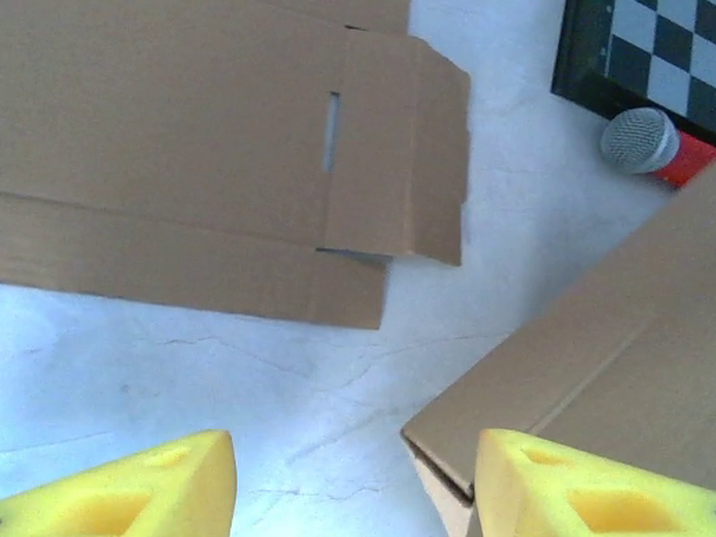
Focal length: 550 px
I want to know how far pixel 383,88 is from the camera. about 37.1 cm
Give the depth of pixel 236,389 relative to the camera. about 31.8 cm
What distance is pixel 612,103 from the camera at? about 42.6 cm
